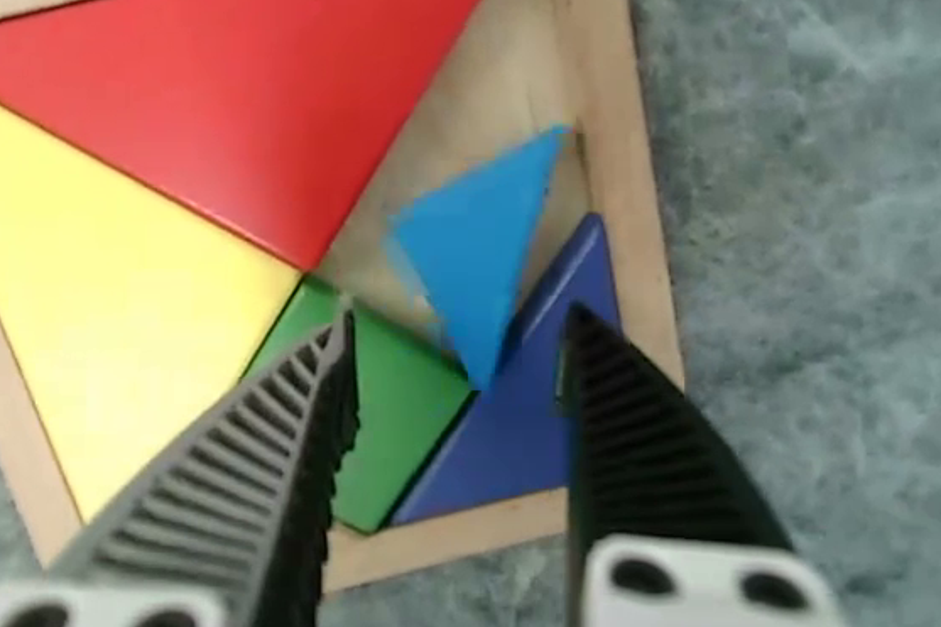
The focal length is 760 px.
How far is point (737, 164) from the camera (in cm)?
13.9
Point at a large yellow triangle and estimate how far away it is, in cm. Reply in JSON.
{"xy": [88, 294], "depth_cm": 12.6}
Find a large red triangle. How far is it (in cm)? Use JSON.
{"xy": [255, 71], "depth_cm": 12.0}
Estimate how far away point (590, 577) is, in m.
0.074
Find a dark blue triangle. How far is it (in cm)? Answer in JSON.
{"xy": [536, 404], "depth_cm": 13.8}
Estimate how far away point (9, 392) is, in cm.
12.9
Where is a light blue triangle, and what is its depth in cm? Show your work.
Position in the image: (475, 242)
Edges: (393, 218), (528, 260)
Size in the image = √((528 − 393)² + (260 − 218)²) = 141 px
Real size ≈ 2.4 cm
Depth = focal length × real size / size in the image = 760 × 2.4 / 141 = 12.9 cm
